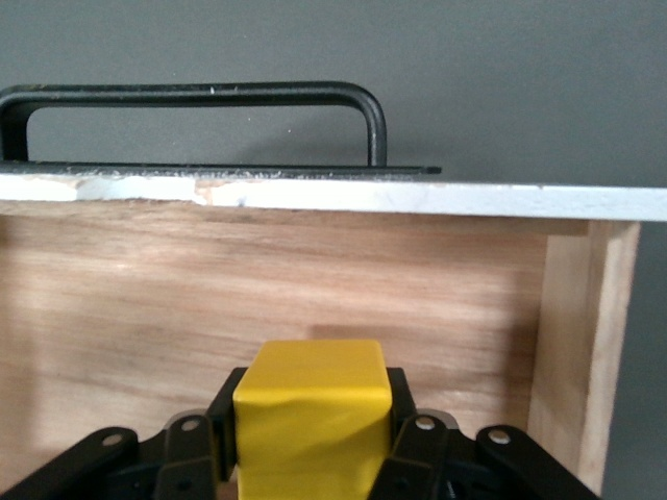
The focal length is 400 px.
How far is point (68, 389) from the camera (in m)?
0.231
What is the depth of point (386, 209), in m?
0.119
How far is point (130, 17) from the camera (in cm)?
28.7
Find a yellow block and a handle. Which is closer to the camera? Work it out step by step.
Yellow block: pixel (311, 398), depth ≈ 12.5 cm
Handle: pixel (19, 101), depth ≈ 16.1 cm
Compare the depths: 12.5 < 16.1
Closer to the camera: yellow block
